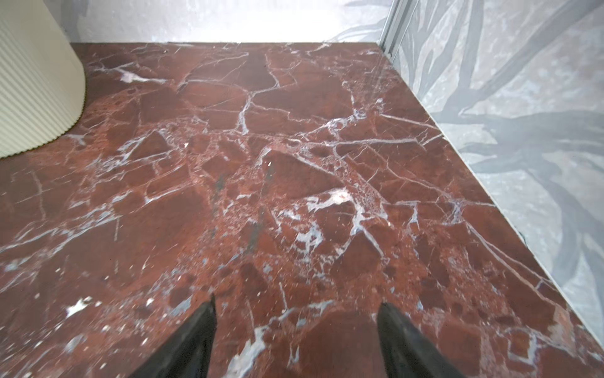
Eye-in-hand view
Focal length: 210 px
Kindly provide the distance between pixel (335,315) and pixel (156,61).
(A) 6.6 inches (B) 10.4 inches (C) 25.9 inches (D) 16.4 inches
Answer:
D
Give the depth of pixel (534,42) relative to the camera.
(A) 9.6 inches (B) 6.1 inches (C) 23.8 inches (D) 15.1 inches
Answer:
A
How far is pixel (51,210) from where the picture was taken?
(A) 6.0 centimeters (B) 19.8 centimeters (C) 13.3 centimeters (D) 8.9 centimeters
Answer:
B
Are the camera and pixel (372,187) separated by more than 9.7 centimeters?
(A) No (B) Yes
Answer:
B
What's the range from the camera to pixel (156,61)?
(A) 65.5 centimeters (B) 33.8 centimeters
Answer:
B
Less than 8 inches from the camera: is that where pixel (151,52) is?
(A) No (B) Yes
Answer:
A
